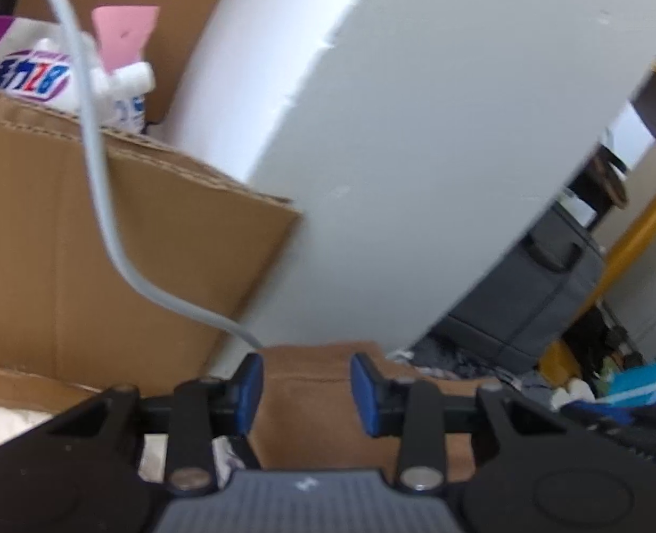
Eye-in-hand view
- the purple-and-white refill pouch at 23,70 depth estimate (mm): 155
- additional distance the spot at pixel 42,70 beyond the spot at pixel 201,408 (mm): 76
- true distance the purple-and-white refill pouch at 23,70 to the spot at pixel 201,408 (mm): 222
